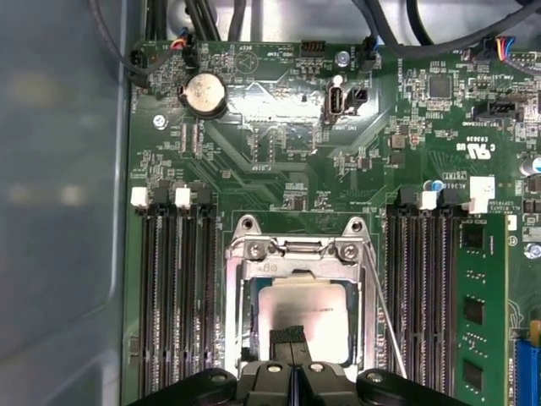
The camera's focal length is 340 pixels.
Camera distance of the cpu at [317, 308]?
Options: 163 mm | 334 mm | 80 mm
163 mm
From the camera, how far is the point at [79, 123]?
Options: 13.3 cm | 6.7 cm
13.3 cm
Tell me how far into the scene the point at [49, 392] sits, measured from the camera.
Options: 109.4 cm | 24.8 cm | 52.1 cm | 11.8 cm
11.8 cm
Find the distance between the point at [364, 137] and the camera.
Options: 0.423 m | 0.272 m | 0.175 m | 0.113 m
0.175 m
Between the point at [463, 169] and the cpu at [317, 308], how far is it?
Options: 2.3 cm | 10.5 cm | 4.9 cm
10.5 cm
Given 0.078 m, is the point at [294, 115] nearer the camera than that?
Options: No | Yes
No
